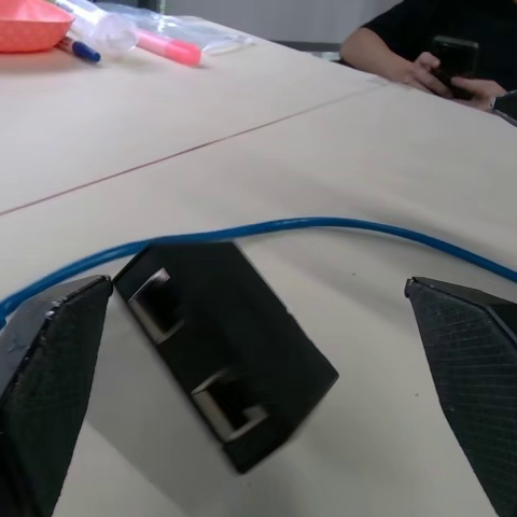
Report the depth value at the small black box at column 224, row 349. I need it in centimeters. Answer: 10.4 centimeters.
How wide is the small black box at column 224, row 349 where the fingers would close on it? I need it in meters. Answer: 0.034 meters.
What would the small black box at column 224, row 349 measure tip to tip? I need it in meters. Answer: 0.058 meters.
